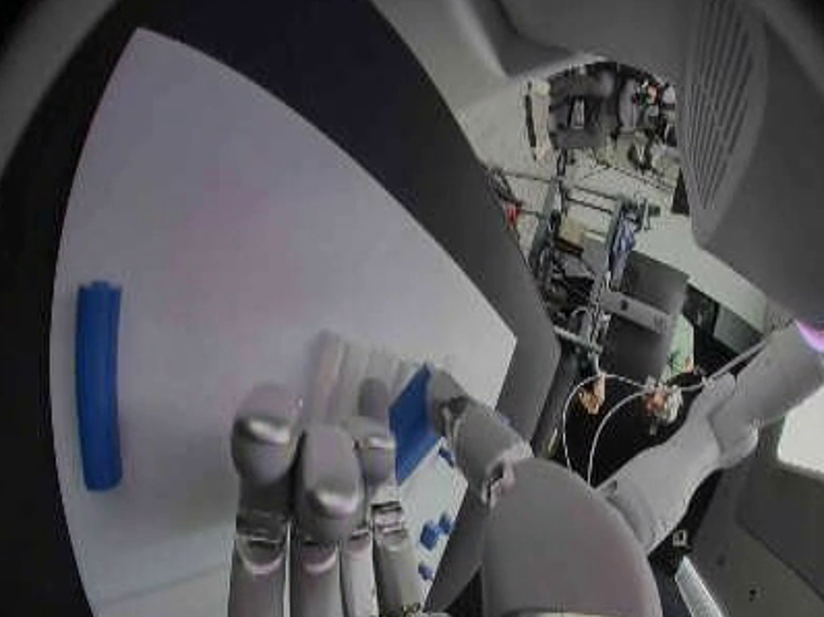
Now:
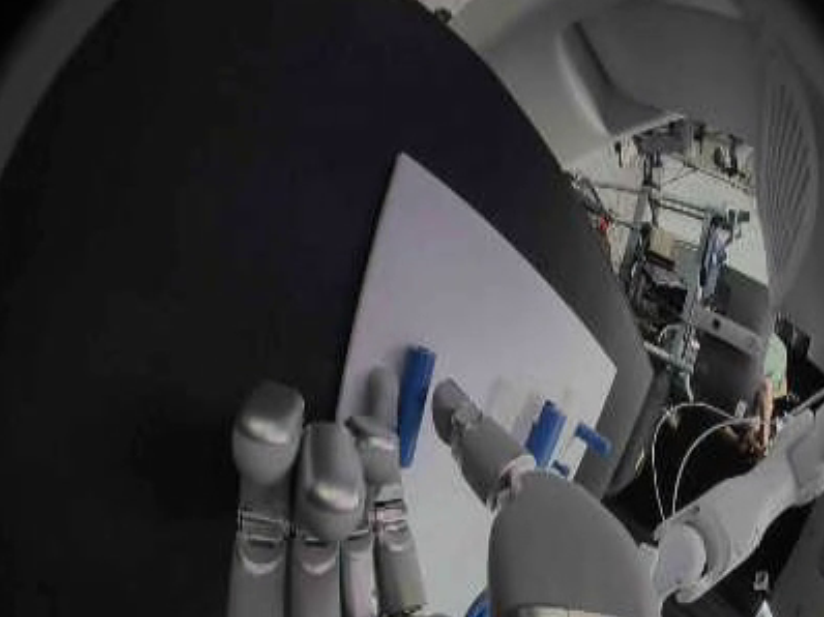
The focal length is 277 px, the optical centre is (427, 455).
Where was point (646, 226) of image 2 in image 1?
[556, 214]
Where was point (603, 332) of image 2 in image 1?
[497, 295]
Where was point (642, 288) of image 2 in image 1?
[551, 275]
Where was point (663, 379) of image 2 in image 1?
[572, 361]
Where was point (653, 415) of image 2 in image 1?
[561, 395]
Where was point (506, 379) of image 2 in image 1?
[342, 345]
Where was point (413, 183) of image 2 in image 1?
[160, 72]
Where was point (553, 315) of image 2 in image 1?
[417, 260]
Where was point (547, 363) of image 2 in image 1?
[413, 324]
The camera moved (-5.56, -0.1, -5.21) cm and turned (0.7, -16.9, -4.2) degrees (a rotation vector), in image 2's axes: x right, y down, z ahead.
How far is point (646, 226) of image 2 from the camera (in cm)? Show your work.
Same point in image 1: (556, 214)
Lens distortion: too large to triangulate
Estimated depth ≈ 85.9 cm
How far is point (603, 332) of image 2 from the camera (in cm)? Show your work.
Same point in image 1: (497, 295)
Lens distortion: too large to triangulate
Estimated depth ≈ 27.2 cm
